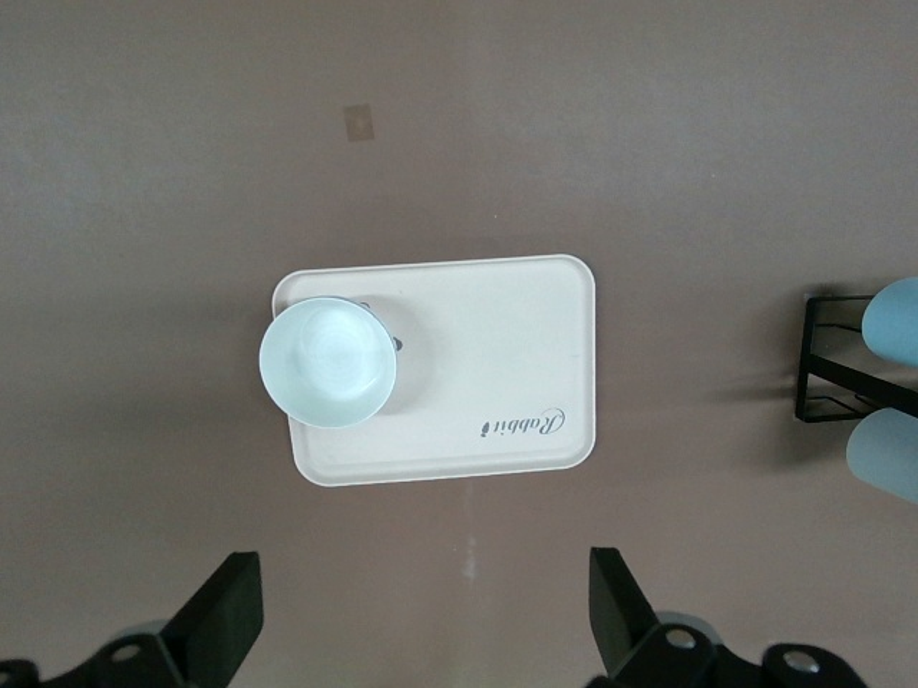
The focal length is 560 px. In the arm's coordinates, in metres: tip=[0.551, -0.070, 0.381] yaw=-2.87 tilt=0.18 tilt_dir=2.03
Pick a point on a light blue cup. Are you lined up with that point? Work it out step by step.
Light blue cup: at (326, 357)
Where the gripper would land: (438, 311)
Error right in the picture: about -0.107 m
Error up in the picture: about -0.037 m
Picture right, in the arm's axes = (cos(yaw), sin(yaw)) = (cos(-2.87), sin(-2.87)) = (-0.963, -0.268)
Picture up, in the arm's axes = (-sin(yaw), cos(yaw)) = (0.268, -0.963)
Move = error right * picture right + error up * picture up = -0.107 * (-0.963, -0.268) + (-0.037) * (0.268, -0.963) = (0.093, 0.064) m
Target = tip + move = (0.551, -0.070) + (0.093, 0.064) = (0.644, -0.006) m
Distance to move = sqrt(0.093^2 + 0.064^2) = 0.113 m
Lined up (within 0.02 m)? 0.113 >= 0.02, so no
